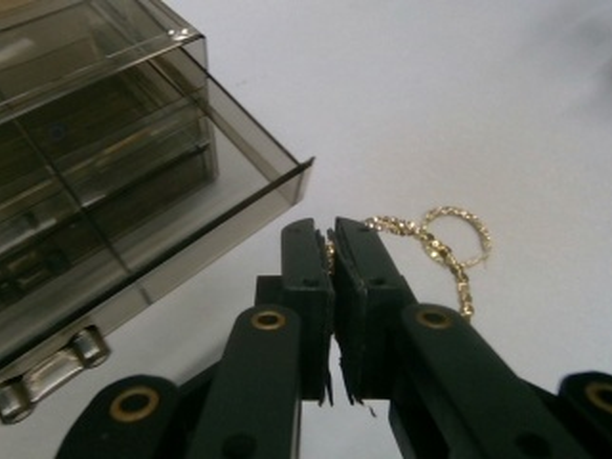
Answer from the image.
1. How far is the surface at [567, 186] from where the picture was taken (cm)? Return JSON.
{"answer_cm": 30.2}
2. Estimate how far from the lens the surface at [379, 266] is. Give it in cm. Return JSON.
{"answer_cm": 8.7}
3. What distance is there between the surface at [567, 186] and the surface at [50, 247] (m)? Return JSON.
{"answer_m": 0.333}
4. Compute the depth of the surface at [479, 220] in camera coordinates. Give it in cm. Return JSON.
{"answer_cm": 27.6}
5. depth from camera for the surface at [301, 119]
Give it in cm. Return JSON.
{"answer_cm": 30.3}
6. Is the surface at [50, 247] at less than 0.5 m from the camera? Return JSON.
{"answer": true}
